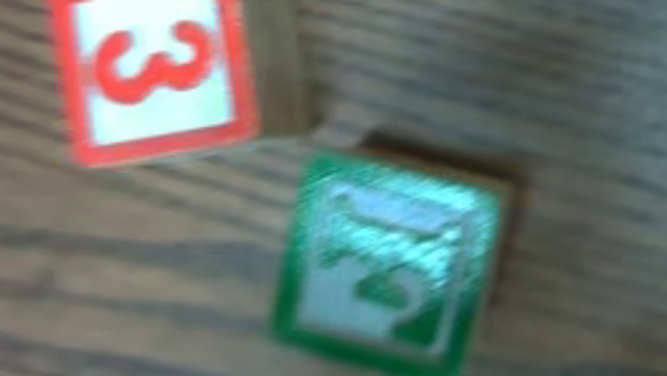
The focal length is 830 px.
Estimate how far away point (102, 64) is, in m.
0.125
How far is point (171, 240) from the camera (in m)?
0.156
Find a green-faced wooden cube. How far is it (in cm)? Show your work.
Location: (399, 224)
Opposite edges: (291, 242), (489, 287)
Apparent span = sqrt((489 - 291)^2 + (287 - 242)^2) = 203 px
True span ≈ 3.0 cm
Distance from the camera = focal length * true span / apparent span = 830 * 3.0 / 203 = 12.3 cm
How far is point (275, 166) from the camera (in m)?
0.154
